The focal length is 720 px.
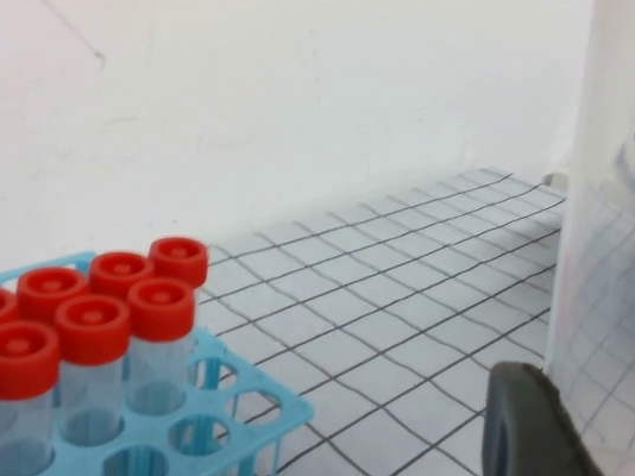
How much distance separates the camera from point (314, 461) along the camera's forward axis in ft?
1.314

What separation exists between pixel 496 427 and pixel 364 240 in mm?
632

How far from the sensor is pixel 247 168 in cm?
64.5

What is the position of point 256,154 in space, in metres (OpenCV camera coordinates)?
(-0.054, -0.075, 0.644)

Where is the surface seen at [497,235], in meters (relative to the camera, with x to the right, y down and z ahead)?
(0.202, -0.003, 0.806)

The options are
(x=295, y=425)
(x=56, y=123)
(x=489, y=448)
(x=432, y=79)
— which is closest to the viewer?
(x=489, y=448)

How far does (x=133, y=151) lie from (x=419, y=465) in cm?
30.7

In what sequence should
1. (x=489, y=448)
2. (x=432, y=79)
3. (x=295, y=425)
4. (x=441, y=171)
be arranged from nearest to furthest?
1. (x=489, y=448)
2. (x=295, y=425)
3. (x=432, y=79)
4. (x=441, y=171)

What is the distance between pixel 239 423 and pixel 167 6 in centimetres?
31.7

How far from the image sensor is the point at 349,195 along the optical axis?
78.2 centimetres

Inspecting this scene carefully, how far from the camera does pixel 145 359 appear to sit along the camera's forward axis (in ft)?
1.027

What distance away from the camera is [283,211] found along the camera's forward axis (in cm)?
70.9

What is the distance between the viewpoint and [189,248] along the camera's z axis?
371 millimetres

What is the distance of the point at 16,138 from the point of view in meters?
0.478

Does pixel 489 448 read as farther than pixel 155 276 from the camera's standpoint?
No

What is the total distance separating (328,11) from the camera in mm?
637

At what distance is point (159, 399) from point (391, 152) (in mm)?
528

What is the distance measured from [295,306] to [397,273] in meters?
0.133

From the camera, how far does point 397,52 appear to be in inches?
28.79

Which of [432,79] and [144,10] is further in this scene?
[432,79]

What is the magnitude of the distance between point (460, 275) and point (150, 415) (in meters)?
0.416

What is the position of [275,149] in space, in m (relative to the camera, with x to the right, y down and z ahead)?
(-0.038, -0.081, 0.660)

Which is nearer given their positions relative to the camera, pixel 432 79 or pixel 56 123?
pixel 56 123
